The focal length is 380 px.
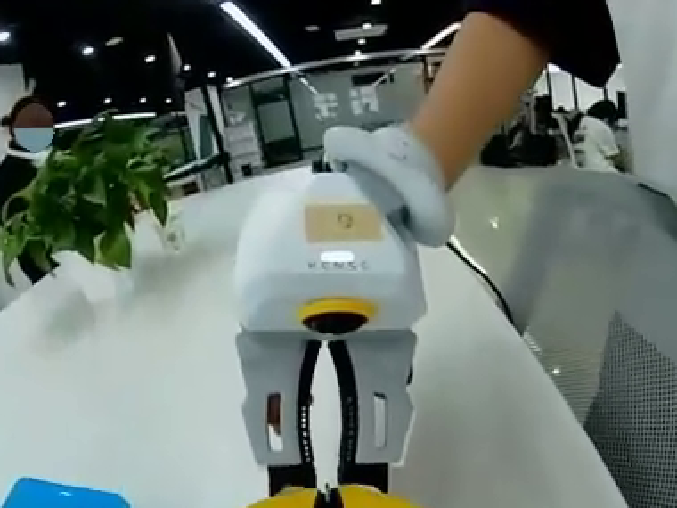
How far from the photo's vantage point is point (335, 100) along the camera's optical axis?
5.55 metres

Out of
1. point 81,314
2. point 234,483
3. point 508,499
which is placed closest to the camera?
point 508,499

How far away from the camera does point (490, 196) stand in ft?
13.24

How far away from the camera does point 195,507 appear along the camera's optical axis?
203 millimetres

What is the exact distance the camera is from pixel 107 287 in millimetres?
642

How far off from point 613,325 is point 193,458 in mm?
363

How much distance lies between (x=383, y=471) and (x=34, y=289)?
123.2 cm

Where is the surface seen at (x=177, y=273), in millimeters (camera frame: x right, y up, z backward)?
(-307, -30, -677)

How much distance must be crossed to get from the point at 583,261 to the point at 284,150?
18.777ft

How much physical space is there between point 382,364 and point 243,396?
0.644 feet

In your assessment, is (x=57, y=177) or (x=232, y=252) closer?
(x=57, y=177)

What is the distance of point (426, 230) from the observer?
0.14 metres

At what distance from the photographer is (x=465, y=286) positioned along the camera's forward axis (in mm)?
436

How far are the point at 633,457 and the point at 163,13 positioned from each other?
15.223 ft

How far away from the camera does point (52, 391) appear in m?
0.36

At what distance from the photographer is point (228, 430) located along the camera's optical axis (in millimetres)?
274

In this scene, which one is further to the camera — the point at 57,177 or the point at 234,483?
the point at 57,177

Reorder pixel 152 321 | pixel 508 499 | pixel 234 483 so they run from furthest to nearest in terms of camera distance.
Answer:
pixel 152 321 → pixel 234 483 → pixel 508 499

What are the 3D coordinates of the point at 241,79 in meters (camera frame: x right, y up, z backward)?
(-1.427, 2.726, -5.226)

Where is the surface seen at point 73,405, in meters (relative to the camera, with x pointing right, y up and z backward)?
(-0.306, -0.161, -0.330)

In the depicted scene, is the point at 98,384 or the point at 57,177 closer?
the point at 98,384

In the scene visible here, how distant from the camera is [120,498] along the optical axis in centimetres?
15.7

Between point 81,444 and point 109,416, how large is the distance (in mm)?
46
